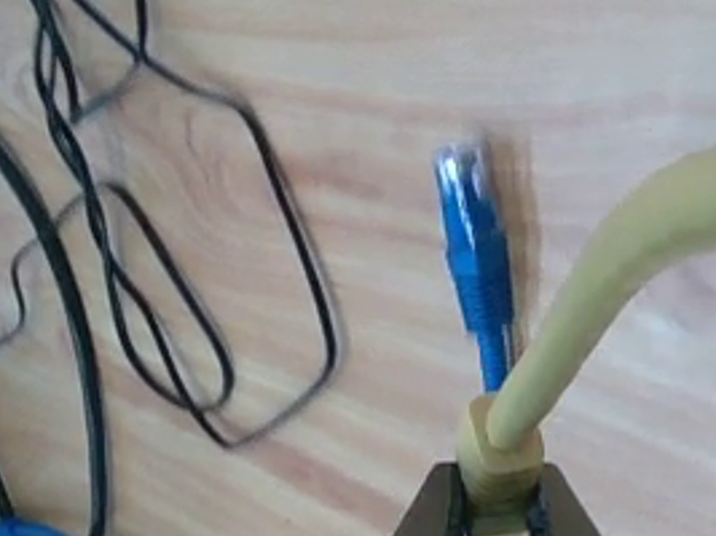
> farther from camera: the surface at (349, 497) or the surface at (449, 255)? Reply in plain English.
the surface at (349, 497)
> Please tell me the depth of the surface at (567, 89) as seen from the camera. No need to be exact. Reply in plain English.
22 centimeters from the camera.
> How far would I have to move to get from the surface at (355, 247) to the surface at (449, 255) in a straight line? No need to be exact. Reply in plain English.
Around 5 centimeters, point to point.
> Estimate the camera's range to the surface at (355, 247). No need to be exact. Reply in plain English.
Around 29 centimeters.
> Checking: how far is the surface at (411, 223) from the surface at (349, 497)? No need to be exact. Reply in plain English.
Around 10 centimeters, point to point.
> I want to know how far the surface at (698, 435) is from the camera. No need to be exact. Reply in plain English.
I'd say 21 centimeters.
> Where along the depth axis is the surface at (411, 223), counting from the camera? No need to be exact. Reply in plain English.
About 27 centimeters from the camera.
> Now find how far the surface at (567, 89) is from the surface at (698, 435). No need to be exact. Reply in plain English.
Around 8 centimeters.
